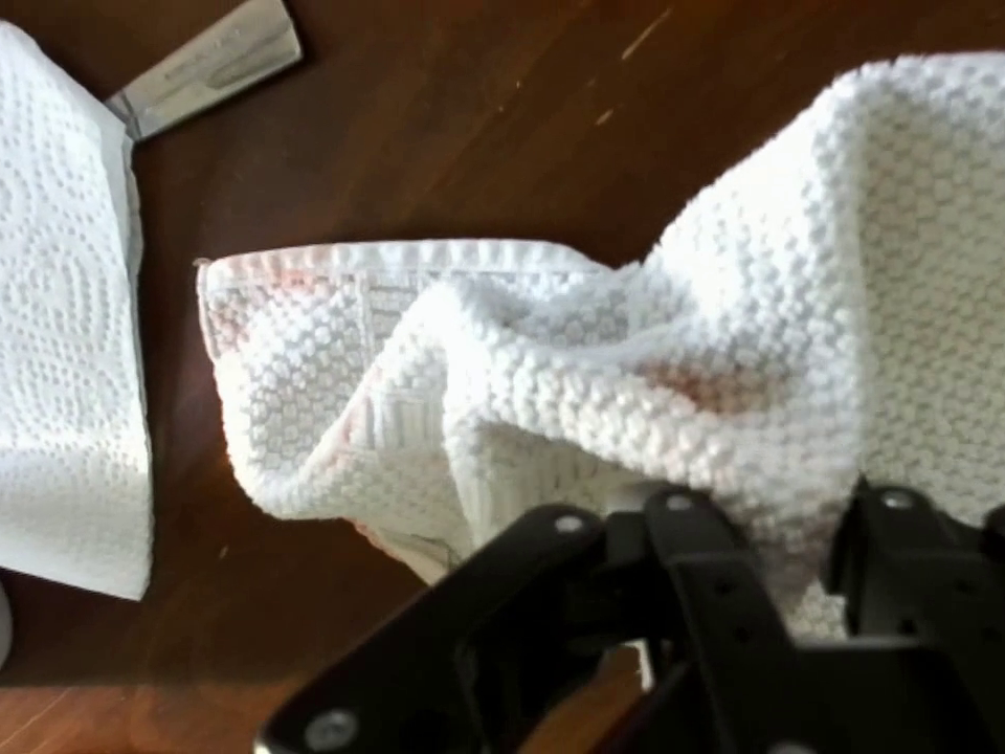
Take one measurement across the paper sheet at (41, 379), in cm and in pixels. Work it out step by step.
Actual size ≈ 15.7 cm
Edge pixels: (41, 52), (41, 577)
Size in the image = 577 - 52 = 525 px
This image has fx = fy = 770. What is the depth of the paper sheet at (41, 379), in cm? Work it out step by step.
Distance = focal length · actual size / size in the image = 770 · 15.7 / 525 = 23.0 cm
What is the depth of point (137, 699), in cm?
26.0
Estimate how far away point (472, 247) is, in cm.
19.9
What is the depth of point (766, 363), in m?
0.141
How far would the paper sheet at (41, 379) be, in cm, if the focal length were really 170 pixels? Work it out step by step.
Distance = focal length · actual size / size in the image = 170 · 15.7 / 525 = 5.1 cm
